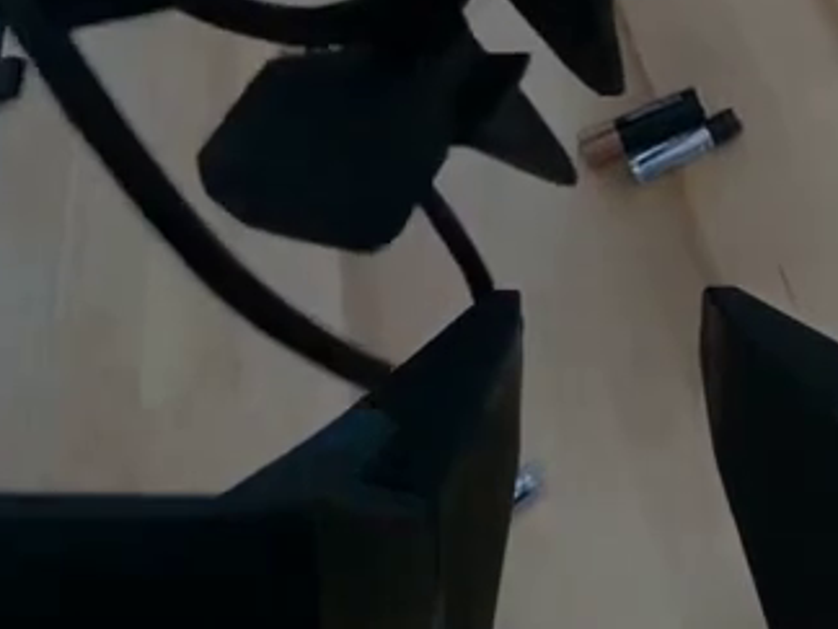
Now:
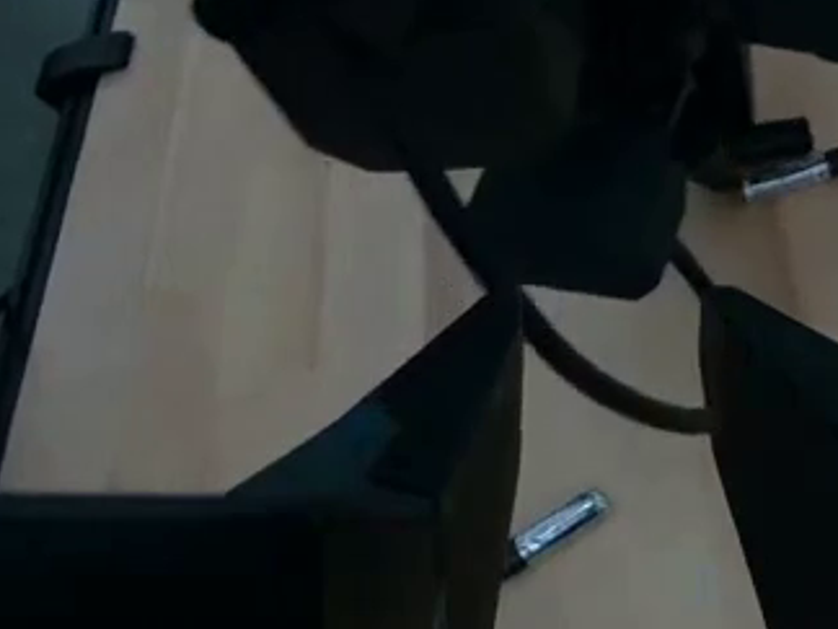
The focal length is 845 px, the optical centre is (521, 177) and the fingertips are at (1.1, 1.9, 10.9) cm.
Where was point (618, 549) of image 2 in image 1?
[557, 526]
